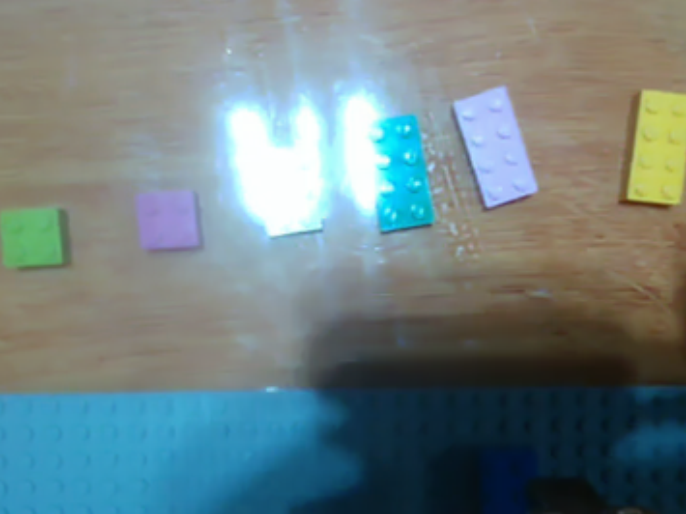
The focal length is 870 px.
**Tell me how long the small blue Lego block located at (404, 196) is, end to end.**
approx. 32 mm

**How wide do my fingers need to spread to hold the small blue Lego block located at (404, 196)?**
approx. 15 mm

